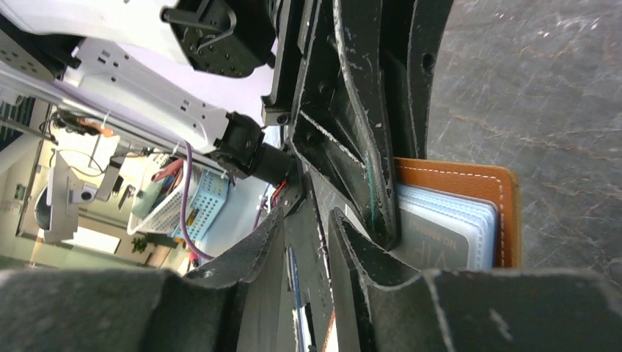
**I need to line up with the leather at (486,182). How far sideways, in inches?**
About 2.2 inches right, I think.

